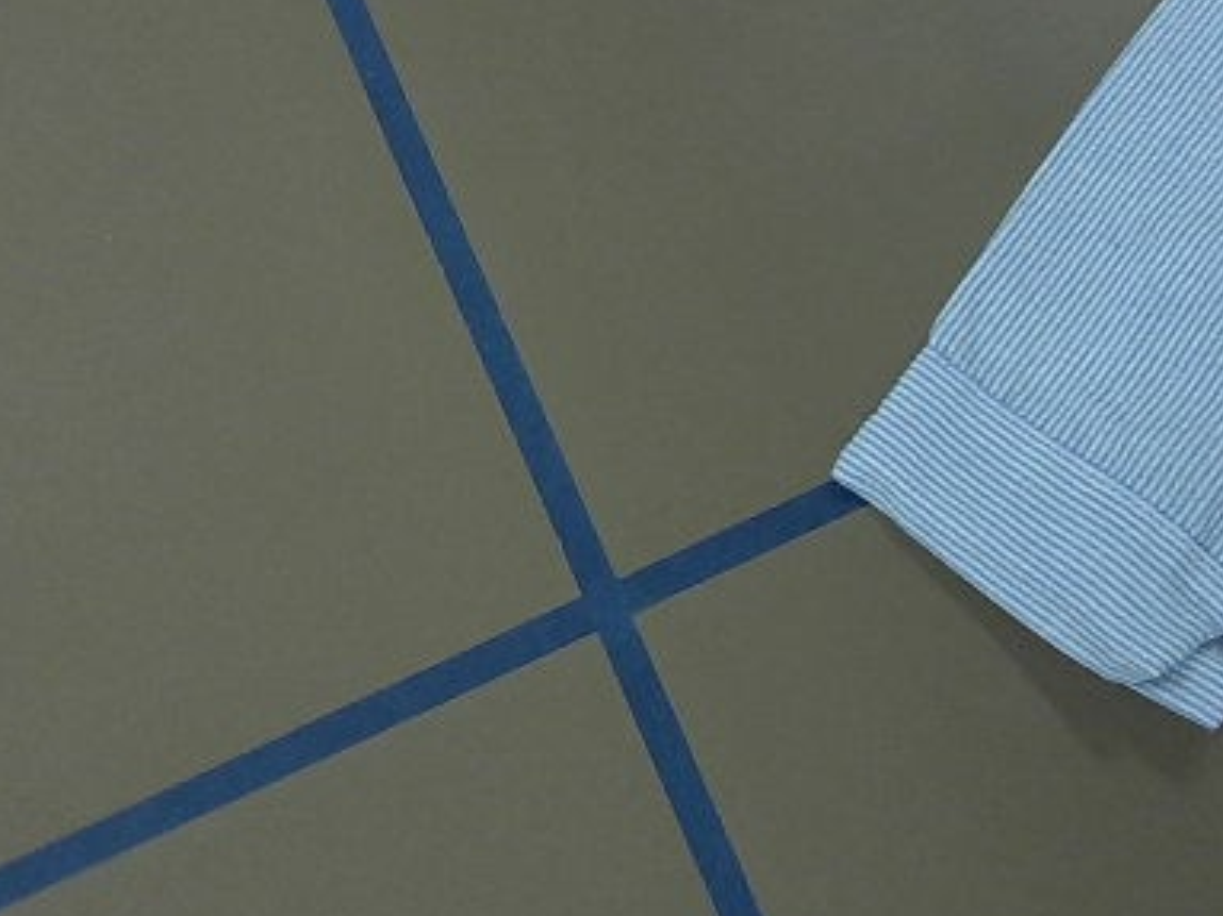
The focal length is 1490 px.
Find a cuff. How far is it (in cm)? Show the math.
Position in the image: (1084, 563)
Endpoints: (1013, 612), (1109, 480)
Apparent size = sqrt((1109 - 1013)^2 + (612 - 480)^2) = 163 px
Actual size: about 4.2 cm
Depth = focal length * actual size / apparent size = 1490 * 4.2 / 163 = 38.4 cm
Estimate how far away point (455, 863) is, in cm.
37.5
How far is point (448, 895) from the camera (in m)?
0.37
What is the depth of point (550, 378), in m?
0.40
